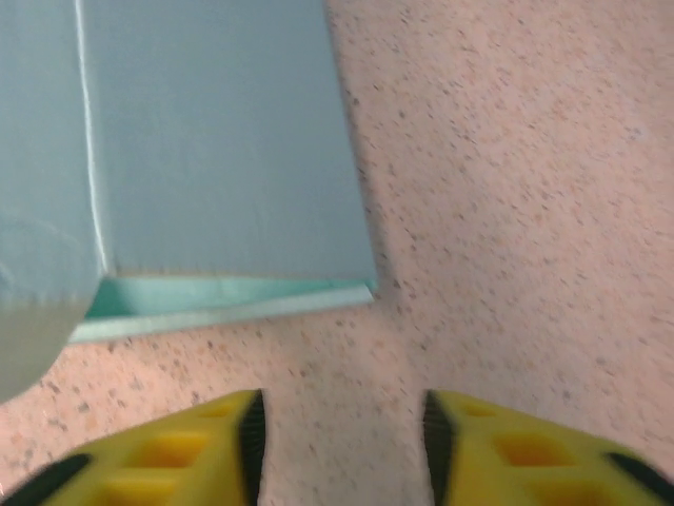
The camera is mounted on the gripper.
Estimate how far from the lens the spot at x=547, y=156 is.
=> ~24.9 centimeters
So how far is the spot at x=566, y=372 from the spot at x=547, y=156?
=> ~12.7 centimeters
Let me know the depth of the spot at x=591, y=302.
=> ~23.5 centimeters
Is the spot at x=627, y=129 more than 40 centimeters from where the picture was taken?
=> no
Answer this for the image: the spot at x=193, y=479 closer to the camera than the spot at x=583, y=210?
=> yes
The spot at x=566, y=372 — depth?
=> ~21.8 centimeters
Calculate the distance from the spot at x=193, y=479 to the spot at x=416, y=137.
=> ~20.0 centimeters
